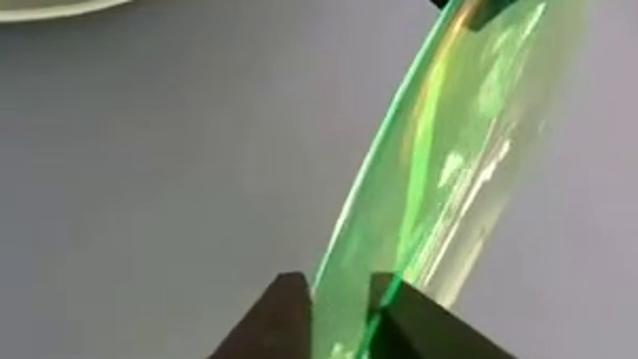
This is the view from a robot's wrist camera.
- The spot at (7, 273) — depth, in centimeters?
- 17.3cm
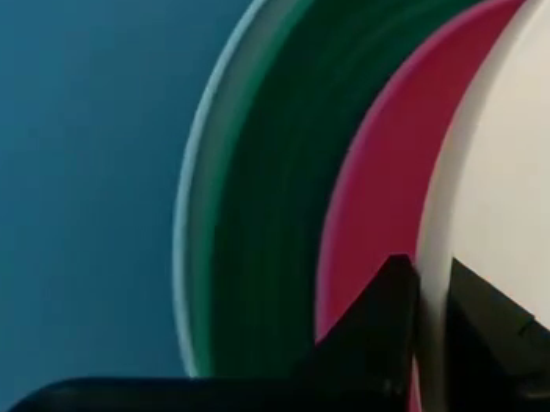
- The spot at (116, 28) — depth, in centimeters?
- 15.3cm
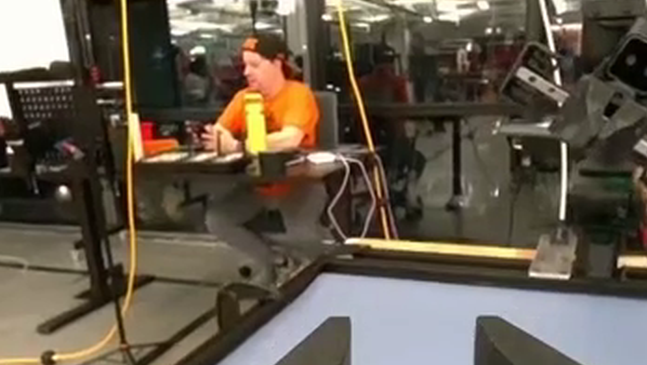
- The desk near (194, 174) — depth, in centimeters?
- 228.6cm
